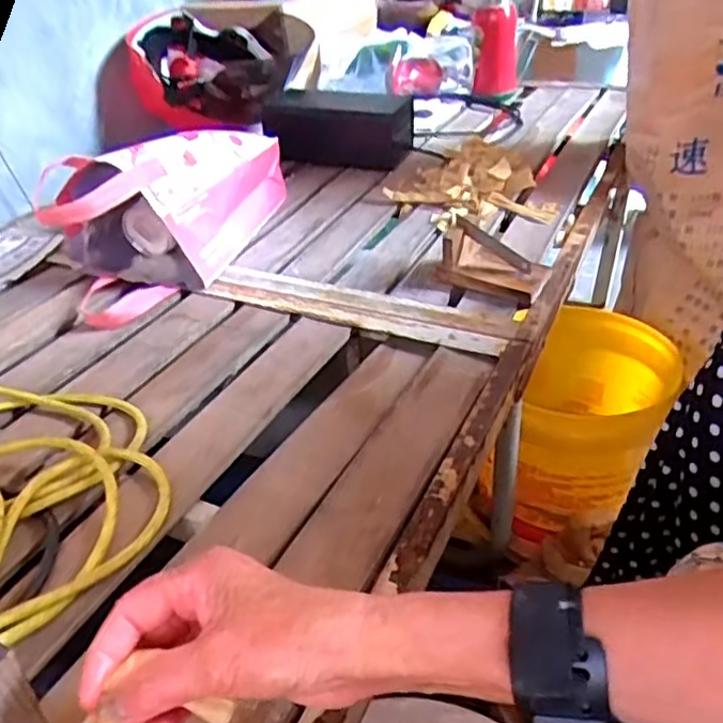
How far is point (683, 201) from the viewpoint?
89.5 cm

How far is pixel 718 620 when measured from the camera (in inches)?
9.89

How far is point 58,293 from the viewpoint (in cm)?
79.2

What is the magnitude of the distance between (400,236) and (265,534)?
1.476 feet

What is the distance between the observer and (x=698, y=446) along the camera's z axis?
0.467 metres

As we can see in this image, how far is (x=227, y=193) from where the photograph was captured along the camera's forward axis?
0.826 meters

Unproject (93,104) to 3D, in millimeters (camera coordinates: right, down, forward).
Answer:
(-451, -433, 1152)

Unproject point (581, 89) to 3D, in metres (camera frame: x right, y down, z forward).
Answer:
(0.404, -0.500, 1.258)

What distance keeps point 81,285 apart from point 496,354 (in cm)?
48.7

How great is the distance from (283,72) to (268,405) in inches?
31.10

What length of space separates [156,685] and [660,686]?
193mm

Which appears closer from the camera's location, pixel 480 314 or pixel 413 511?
pixel 413 511

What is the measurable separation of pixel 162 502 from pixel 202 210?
1.357 feet

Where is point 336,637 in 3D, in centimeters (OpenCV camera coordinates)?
(-1.0, 10.9, 26.9)

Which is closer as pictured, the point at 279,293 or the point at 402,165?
the point at 279,293

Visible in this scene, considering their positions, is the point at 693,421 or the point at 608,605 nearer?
the point at 608,605

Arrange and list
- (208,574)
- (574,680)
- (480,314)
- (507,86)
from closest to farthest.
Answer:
(574,680) < (208,574) < (480,314) < (507,86)

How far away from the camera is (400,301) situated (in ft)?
2.395

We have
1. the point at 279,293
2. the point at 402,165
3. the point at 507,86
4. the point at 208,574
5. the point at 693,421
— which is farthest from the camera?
the point at 507,86

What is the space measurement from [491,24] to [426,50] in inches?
8.09

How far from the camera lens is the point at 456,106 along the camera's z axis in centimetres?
121.5

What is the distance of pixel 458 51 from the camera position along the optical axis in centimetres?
130.1

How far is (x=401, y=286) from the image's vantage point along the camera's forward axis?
0.747 meters
